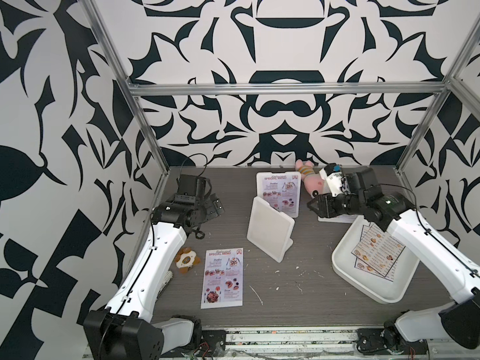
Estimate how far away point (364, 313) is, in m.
0.82
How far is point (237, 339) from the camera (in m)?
0.77
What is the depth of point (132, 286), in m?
0.42
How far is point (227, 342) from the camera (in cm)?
76.2
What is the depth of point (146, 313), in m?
0.41
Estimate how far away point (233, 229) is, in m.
0.97
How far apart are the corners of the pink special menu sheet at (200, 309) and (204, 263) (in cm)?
15.5
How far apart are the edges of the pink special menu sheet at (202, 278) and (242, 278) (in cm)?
14.3
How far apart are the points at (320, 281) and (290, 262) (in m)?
0.12
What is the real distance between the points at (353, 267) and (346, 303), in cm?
12.9
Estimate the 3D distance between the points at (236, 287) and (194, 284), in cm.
14.6
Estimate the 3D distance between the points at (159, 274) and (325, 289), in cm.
59.1
